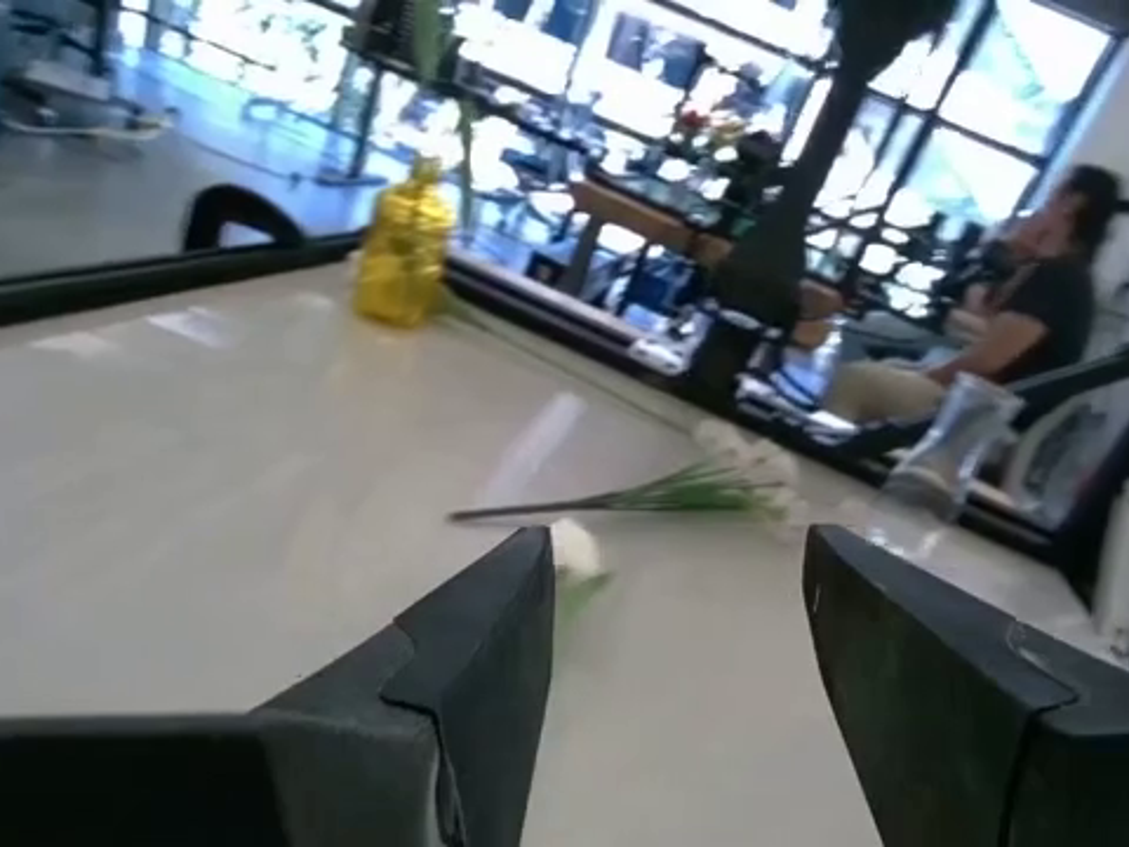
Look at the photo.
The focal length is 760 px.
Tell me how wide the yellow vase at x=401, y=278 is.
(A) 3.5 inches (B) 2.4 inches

(B)

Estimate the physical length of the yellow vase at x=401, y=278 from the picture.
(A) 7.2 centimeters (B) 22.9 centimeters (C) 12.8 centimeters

(C)

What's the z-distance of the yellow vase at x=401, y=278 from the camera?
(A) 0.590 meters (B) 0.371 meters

(A)

